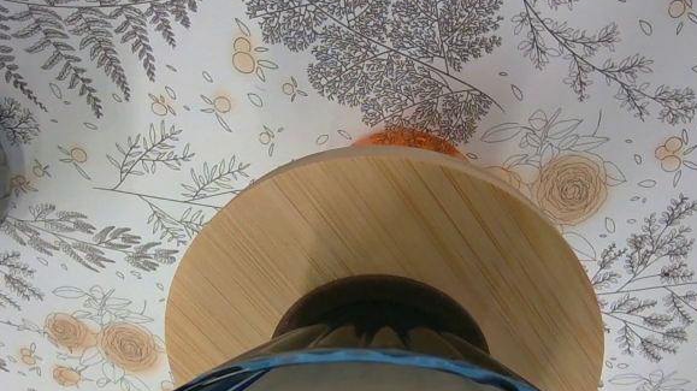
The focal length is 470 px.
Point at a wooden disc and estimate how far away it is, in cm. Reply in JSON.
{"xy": [407, 212], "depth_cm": 11.0}
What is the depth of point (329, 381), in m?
0.081
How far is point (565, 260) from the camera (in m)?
0.115
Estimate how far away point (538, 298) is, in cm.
12.0
